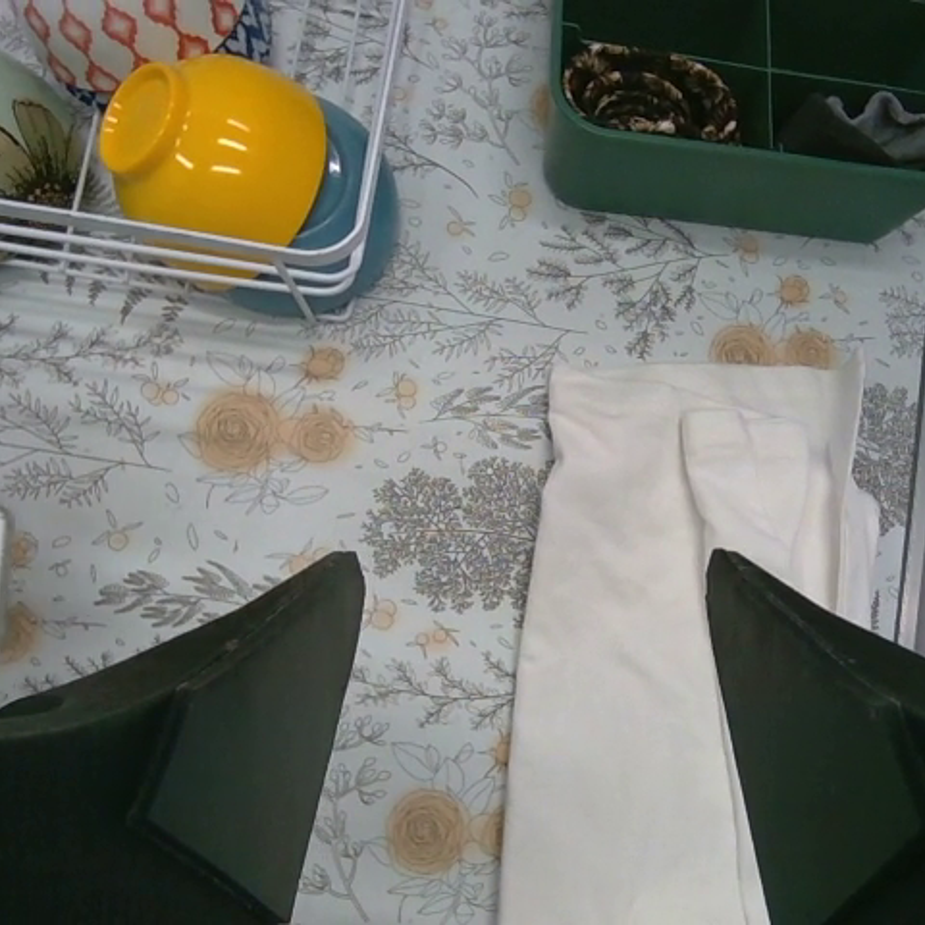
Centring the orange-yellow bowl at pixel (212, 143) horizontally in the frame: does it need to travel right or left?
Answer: right
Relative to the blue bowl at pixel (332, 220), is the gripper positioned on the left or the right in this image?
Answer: right
